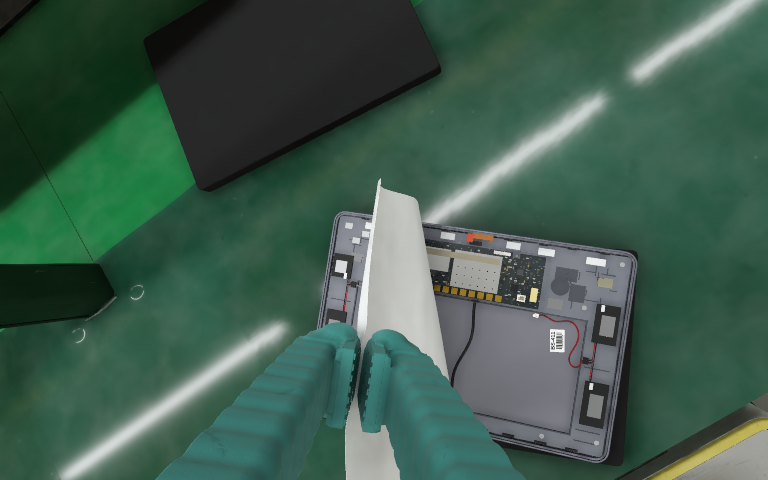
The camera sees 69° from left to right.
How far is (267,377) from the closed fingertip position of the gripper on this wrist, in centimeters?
10.2

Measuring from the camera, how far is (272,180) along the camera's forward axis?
2.061 ft

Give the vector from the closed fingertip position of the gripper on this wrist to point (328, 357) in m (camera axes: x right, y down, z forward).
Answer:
(-0.012, -0.017, -0.040)

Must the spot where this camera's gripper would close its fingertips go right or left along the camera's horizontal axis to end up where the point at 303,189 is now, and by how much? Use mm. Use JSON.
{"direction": "left", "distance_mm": 76}

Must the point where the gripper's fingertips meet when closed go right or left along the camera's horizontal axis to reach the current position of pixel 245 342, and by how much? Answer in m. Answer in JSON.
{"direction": "left", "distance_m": 0.142}

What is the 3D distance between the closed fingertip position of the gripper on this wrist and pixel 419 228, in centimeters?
16.6

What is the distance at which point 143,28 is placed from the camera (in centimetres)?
68.0

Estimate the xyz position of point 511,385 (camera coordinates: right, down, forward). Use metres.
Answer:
(0.122, 0.139, 0.535)

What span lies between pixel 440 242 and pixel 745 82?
319 millimetres

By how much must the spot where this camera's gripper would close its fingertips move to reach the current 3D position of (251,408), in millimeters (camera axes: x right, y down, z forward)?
(-26, -21, -129)

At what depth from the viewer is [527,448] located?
530 millimetres

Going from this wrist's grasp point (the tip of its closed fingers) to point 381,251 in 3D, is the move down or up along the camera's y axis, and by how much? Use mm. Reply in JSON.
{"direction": "up", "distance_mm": 63}

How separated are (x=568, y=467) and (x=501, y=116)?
1.156 ft

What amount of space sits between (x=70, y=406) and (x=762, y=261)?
76.7 centimetres

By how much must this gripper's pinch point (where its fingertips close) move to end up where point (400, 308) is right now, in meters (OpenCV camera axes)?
(0.024, -0.024, 0.085)

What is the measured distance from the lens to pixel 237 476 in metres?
0.118

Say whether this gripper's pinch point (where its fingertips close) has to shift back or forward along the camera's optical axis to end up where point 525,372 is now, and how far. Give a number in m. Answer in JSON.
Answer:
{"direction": "forward", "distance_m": 0.238}

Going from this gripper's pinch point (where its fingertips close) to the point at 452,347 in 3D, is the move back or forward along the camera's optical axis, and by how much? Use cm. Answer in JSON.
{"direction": "forward", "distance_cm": 25.5}

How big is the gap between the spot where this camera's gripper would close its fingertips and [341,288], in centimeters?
28.5

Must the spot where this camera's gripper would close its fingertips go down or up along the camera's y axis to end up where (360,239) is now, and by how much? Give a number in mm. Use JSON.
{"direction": "up", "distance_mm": 71}
